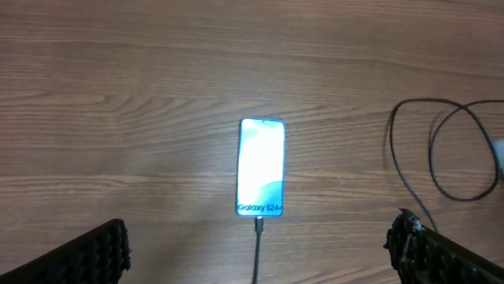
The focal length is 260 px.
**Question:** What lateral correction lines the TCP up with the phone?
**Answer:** 1.5 centimeters right.

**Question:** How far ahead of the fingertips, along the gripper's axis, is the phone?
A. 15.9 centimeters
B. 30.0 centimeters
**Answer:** B

